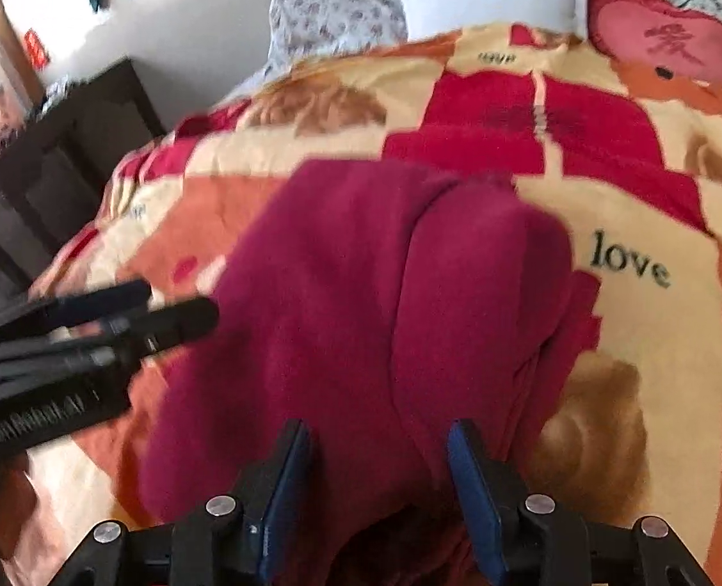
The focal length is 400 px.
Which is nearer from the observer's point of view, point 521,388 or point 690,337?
point 521,388

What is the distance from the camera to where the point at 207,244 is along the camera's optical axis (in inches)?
14.29

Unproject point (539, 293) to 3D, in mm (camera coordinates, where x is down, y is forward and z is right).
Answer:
(-1, 153, 74)

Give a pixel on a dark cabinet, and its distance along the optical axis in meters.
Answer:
(67, 158), 1.823 meters

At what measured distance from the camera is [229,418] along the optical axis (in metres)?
0.17

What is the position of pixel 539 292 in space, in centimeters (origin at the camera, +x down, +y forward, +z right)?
(-0.1, 15.3, 7.4)

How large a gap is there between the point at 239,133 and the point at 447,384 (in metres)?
0.41

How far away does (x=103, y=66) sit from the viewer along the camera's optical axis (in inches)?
55.85

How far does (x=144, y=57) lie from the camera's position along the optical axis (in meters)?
1.37

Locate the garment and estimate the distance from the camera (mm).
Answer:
[355,310], 177 mm

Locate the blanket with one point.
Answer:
[719,356]

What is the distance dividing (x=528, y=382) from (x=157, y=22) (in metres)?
1.88

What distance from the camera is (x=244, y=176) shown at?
38.2 centimetres

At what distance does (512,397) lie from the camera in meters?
0.14

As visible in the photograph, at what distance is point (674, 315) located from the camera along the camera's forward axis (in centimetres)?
18.0

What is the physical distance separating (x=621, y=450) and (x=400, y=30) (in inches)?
36.33

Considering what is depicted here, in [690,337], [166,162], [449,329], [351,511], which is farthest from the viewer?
[166,162]

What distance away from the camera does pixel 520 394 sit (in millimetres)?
147

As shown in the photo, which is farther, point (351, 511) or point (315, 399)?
point (315, 399)

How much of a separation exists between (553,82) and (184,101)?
5.572 ft
